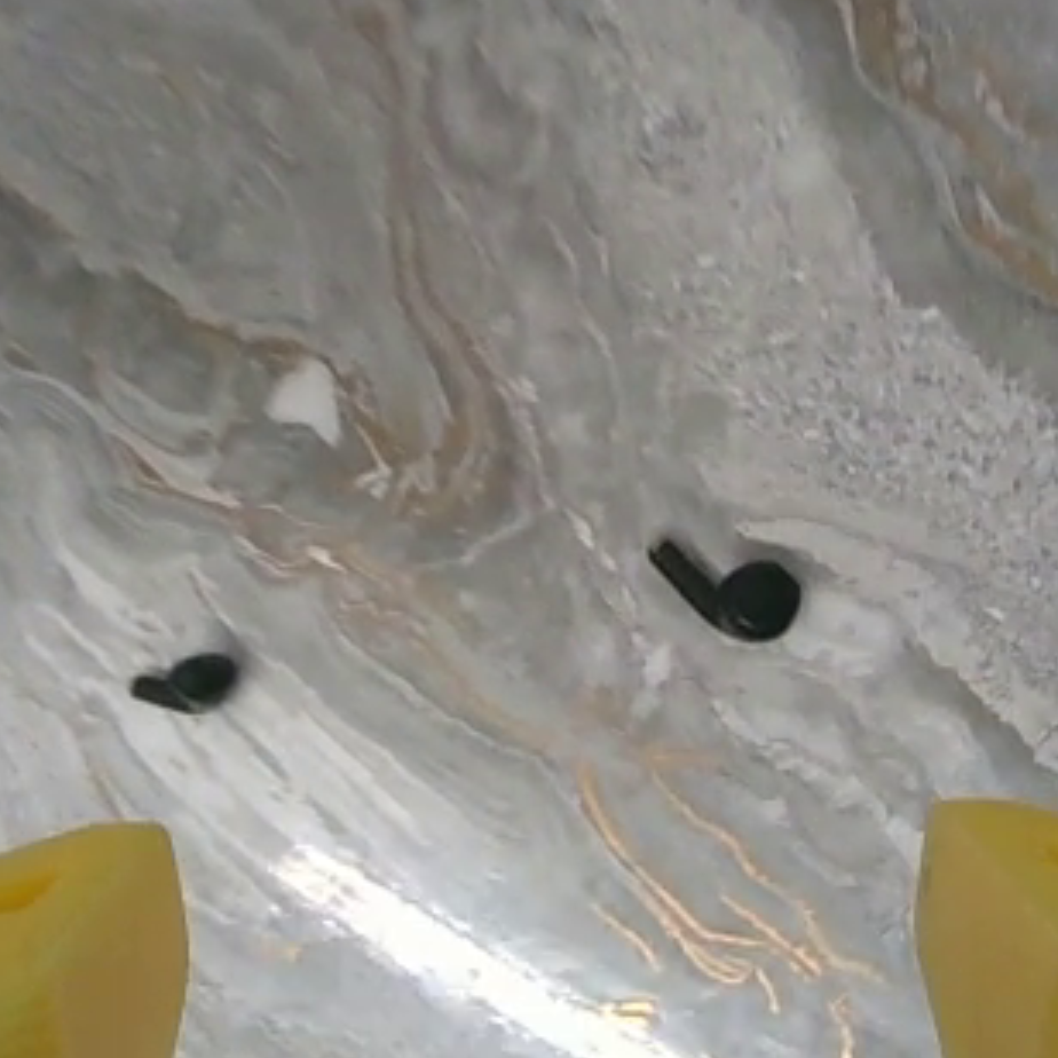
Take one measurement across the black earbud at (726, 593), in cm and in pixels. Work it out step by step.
Physical size ≈ 2.7 cm
Edge pixels: (669, 582), (800, 609)
Size in pixels = √((800 - 669)² + (609 - 582)²) = 134 px
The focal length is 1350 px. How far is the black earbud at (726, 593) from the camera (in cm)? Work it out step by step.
Depth = focal length × physical size / size in pixels = 1350 × 2.7 / 134 = 27.2 cm
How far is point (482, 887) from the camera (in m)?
0.289
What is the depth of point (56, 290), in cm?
35.9
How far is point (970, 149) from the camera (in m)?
0.261
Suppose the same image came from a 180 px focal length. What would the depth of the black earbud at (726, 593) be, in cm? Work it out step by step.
Depth = focal length × physical size / size in pixels = 180 × 2.7 / 134 = 3.6 cm
